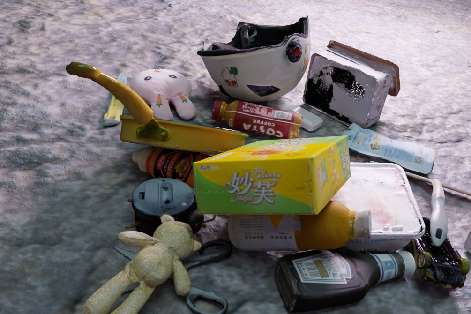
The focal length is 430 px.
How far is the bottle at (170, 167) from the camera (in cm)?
67.9
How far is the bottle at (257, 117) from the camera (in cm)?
85.0
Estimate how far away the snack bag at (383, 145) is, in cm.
88.0
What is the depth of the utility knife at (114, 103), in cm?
86.2
